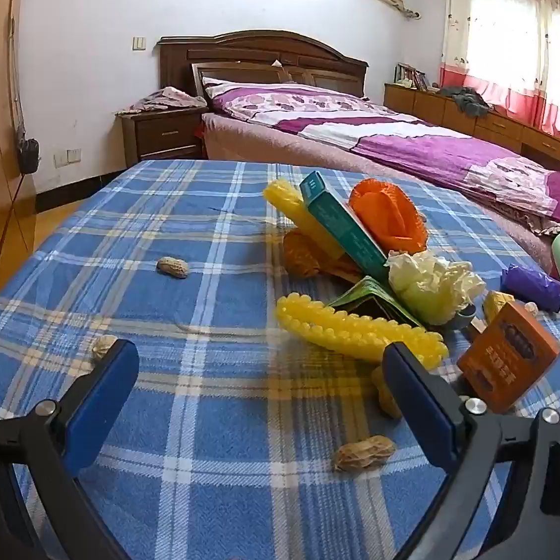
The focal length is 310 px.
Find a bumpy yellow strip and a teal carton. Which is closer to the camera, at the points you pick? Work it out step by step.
Bumpy yellow strip: at (360, 337), depth ≈ 13.3 cm
Teal carton: at (333, 214), depth ≈ 19.9 cm
Compare the depths: 13.3 < 19.9
Closer to the camera: bumpy yellow strip
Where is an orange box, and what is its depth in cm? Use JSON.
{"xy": [515, 350], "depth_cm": 11.1}
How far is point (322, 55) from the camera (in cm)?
223.1
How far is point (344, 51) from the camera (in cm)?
240.8
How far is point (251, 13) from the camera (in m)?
1.741
